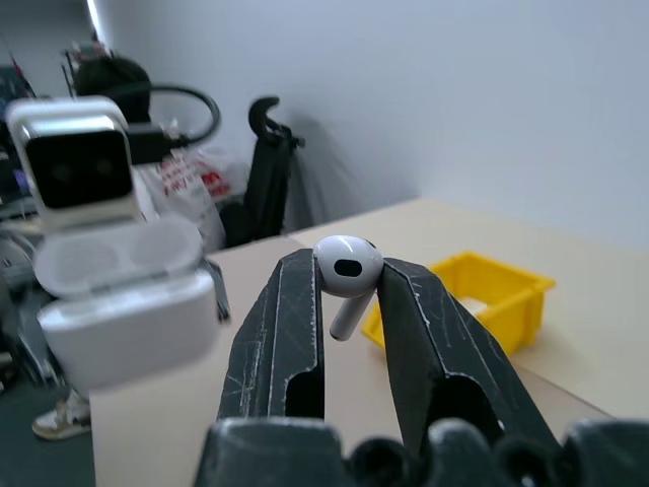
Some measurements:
What distance separates the spot at x=380, y=298 from the camera?
[A] 14.9 centimeters
[B] 9.7 centimeters
B

which one closer to camera, the spot at x=293, y=328 or the spot at x=469, y=292?
[A] the spot at x=293, y=328
[B] the spot at x=469, y=292
A

Estimate how far from the lens the spot at x=54, y=133 is.
[A] 32.7 centimeters
[B] 16.9 centimeters
B

